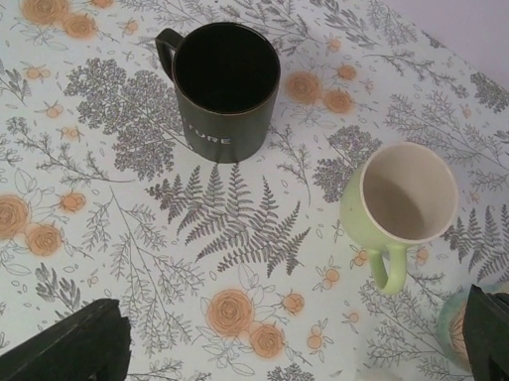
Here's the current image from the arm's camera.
### Were the black cup at (220, 65) dragged directly away from the gripper, would it drift right or left in this view?
(a) right
(b) left
(b) left

### Seen by the camera, which item is not farther left, the black cup at (220, 65) or the green mug at (399, 202)?
(a) the green mug
(b) the black cup
(a) the green mug

### To push the green mug at (399, 202) off the farther of the photo's left and right edges, which side of it do I poke, right or left?
(a) left
(b) right
(b) right

